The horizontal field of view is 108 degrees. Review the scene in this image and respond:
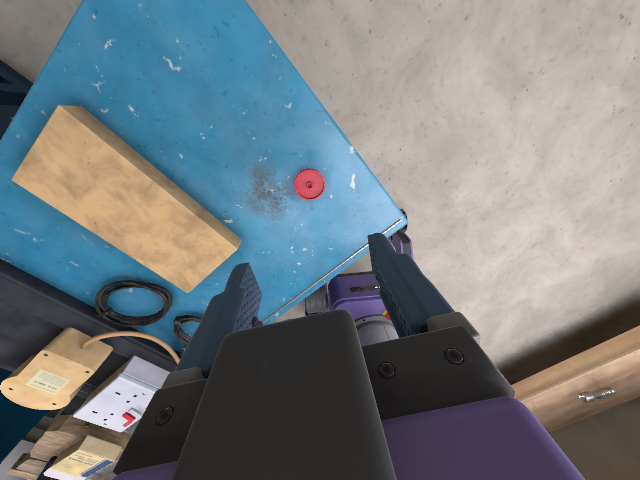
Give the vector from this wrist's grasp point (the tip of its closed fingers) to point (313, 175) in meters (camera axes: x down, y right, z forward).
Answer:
(-0.104, -0.004, 0.157)

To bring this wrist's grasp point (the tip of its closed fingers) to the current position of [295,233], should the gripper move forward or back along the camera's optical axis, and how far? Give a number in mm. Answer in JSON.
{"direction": "forward", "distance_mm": 196}

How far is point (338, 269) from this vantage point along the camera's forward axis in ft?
1.28

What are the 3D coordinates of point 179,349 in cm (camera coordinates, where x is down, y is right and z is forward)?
(21.0, -26.9, 44.9)

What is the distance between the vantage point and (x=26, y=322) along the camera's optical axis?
0.35m

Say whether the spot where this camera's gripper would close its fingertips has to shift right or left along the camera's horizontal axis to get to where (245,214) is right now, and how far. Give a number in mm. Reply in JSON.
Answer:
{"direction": "left", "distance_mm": 101}

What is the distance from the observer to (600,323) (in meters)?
1.37

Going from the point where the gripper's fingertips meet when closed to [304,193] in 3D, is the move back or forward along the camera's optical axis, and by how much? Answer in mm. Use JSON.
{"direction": "forward", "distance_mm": 167}

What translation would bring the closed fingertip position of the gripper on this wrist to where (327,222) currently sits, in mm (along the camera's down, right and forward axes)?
(-43, 16, 192)

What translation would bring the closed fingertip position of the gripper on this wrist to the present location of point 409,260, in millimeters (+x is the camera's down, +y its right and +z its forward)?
(-7, 49, -42)

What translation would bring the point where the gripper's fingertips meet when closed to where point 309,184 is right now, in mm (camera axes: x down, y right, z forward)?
(-93, -9, 162)

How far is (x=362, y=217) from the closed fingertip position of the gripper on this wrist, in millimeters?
210

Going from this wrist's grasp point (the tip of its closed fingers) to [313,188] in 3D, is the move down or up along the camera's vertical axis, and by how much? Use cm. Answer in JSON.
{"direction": "up", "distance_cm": 8.8}

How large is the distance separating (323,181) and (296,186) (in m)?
0.04

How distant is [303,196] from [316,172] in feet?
0.12

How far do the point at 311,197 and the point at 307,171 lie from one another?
0.04m

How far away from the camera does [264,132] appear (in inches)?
11.32

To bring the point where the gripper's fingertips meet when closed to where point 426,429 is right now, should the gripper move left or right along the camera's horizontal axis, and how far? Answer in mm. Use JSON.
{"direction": "right", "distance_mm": 27}

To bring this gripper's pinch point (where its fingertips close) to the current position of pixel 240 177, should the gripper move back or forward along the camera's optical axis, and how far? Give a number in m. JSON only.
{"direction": "forward", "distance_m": 0.153}

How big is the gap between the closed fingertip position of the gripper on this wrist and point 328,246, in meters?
0.21
